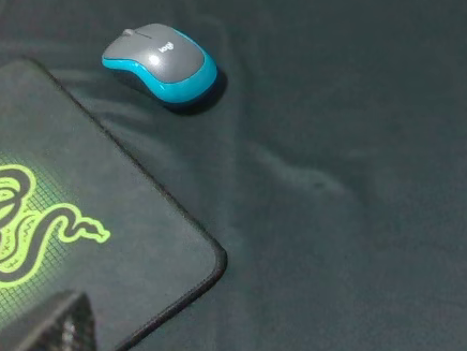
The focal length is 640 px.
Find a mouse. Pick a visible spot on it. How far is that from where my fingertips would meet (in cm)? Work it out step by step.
Where the fingertips would meet: pixel (341, 335), depth ≈ 12.0 cm
Mouse: pixel (161, 61), depth ≈ 46.5 cm
Forward = object depth − fingertip depth = 46.5 − 12.0 = 34.5 cm
Right of the fingertips ≈ -11.6 cm
Down from the fingertips ≈ -10.8 cm
Total distance = √(forward² + right² + down²) = √(34.5² + (-11.6)² + (-10.8)²) = 38.0 cm
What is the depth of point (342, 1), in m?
0.57
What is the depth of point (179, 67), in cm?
46.6
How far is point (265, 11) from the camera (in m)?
0.56
